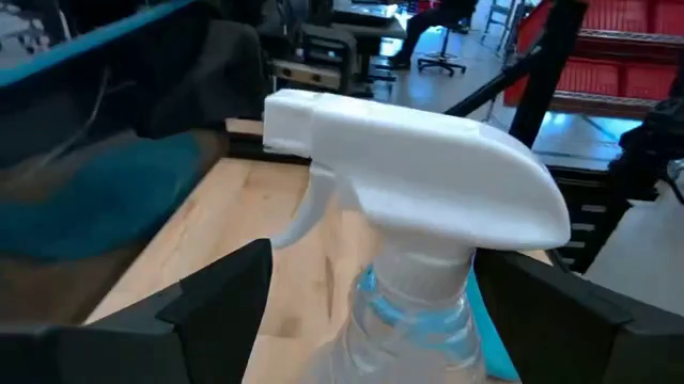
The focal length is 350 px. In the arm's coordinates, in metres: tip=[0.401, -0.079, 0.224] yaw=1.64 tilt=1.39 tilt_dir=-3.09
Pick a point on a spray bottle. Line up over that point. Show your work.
Spray bottle: pixel (450, 187)
Spot straight below the gripper: (377, 255)
Error right in the picture: about 0.013 m
Error up in the picture: about -0.008 m, ignoring height (the point only appears above the landing spot because of the viewpoint)
Picture right, in the arm's axes = (cos(yaw), sin(yaw)) = (cos(1.64), sin(1.64)) = (-0.069, 0.998)
Picture up, in the arm's axes = (-sin(yaw), cos(yaw)) = (-0.998, -0.069)
Move = error right * picture right + error up * picture up = 0.013 * (-0.069, 0.998) + (-0.008) * (-0.998, -0.069) = (0.007, 0.014) m
Target = tip + move = (0.401, -0.079) + (0.007, 0.014) = (0.408, -0.065) m
Distance to move = sqrt(0.007^2 + 0.014^2) = 0.016 m
Lined up to begin with (within 0.02 m)? 0.016 < 0.02, so yes
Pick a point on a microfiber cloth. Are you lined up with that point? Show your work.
Microfiber cloth: pixel (499, 367)
Spot straight below the gripper: (377, 255)
Error right in the picture: about 0.155 m
Error up in the picture: about 0.115 m, ignoring height (the point only appears below the landing spot because of the viewpoint)
Picture right, in the arm's axes = (cos(yaw), sin(yaw)) = (cos(1.64), sin(1.64)) = (-0.069, 0.998)
Picture up, in the arm's axes = (-sin(yaw), cos(yaw)) = (-0.998, -0.069)
Move = error right * picture right + error up * picture up = 0.155 * (-0.069, 0.998) + 0.115 * (-0.998, -0.069) = (-0.125, 0.147) m
Target = tip + move = (0.401, -0.079) + (-0.125, 0.147) = (0.276, 0.068) m
Distance to move = sqrt((-0.125)^2 + 0.147^2) = 0.193 m
Lined up (within 0.02 m)? 0.193 >= 0.02, so no
